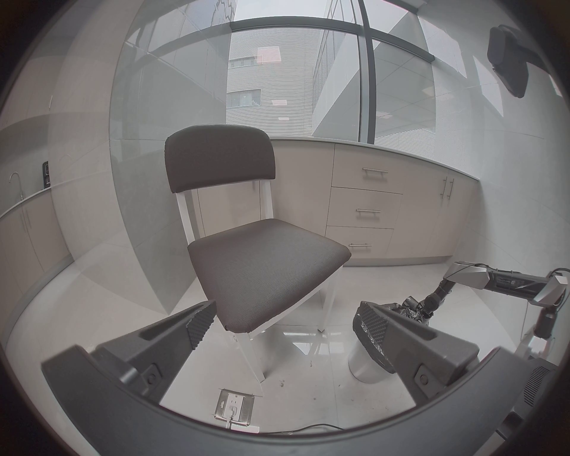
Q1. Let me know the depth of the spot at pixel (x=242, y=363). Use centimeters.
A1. 46.2 centimeters

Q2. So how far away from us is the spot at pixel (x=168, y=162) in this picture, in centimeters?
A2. 34.7 centimeters

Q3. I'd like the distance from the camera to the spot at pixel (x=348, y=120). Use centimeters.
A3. 103.1 centimeters

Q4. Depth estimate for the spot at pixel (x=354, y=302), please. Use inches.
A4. 29.6 inches

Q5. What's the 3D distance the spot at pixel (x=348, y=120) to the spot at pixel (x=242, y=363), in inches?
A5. 65.5 inches

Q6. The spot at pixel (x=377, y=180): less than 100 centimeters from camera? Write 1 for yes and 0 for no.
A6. 1

